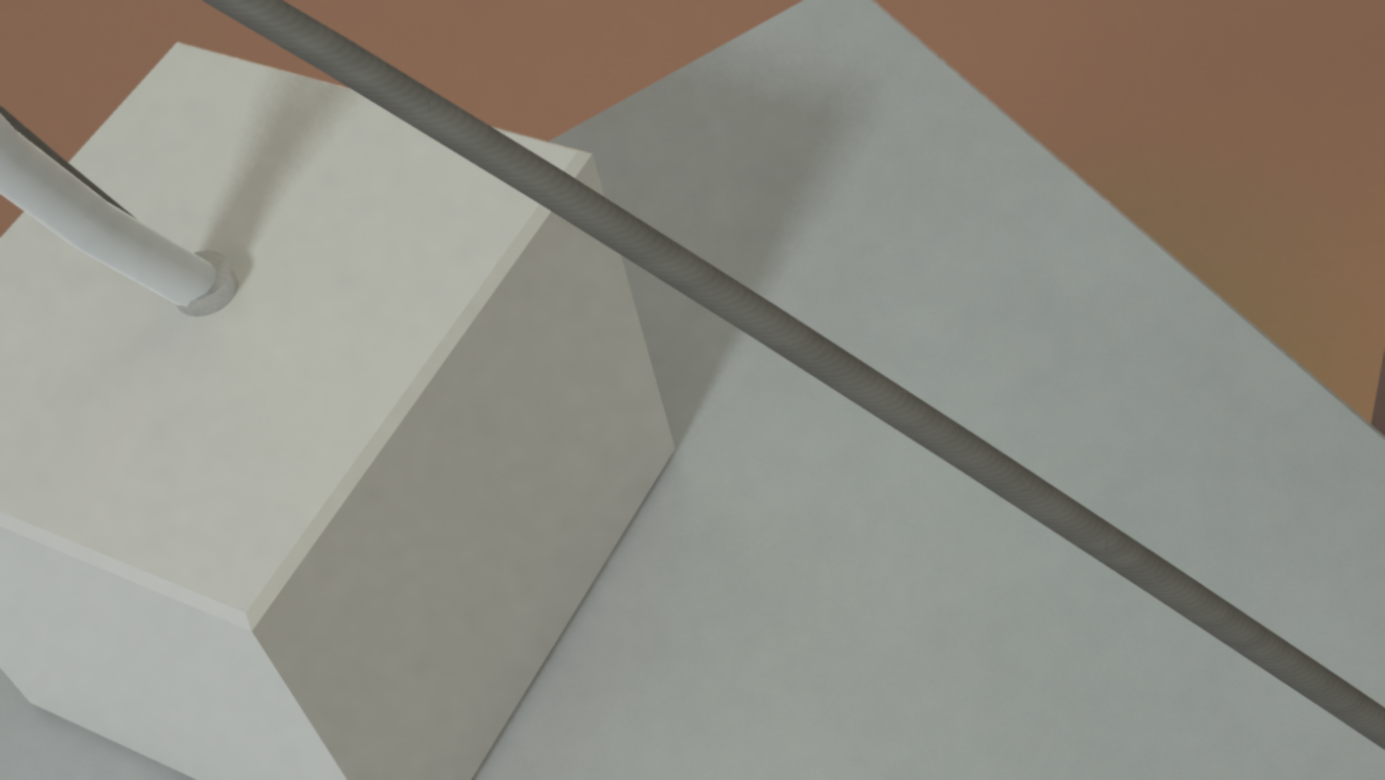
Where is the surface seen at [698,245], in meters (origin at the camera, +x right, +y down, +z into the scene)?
(0.002, -0.040, 0.539)

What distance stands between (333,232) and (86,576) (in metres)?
0.09

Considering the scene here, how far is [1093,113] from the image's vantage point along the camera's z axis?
156.6 cm

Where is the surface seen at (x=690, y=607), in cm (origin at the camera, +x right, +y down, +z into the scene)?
(-0.1, 5.2, 46.7)

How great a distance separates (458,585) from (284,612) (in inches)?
2.40

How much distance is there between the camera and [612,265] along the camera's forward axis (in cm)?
43.6

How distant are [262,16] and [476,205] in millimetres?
184

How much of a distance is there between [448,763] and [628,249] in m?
0.23

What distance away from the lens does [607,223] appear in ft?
0.75

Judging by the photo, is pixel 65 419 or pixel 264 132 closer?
pixel 65 419

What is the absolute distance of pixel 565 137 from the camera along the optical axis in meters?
0.57

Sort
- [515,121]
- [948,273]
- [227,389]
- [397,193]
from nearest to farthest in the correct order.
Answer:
[227,389] < [397,193] < [948,273] < [515,121]

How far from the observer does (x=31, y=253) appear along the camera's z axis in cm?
41.9

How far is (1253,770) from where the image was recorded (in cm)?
41.9

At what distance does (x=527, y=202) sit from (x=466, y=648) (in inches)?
3.87

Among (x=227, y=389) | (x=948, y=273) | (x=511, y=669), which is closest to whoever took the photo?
(x=227, y=389)

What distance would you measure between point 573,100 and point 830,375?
146.3 centimetres

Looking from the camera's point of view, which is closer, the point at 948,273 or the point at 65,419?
the point at 65,419

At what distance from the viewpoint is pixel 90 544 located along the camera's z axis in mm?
367

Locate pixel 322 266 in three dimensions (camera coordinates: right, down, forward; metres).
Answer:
(-0.076, -0.025, 0.402)

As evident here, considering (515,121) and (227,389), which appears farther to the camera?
(515,121)

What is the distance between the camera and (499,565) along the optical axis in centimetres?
42.8

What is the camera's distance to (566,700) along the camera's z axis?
45.7 cm
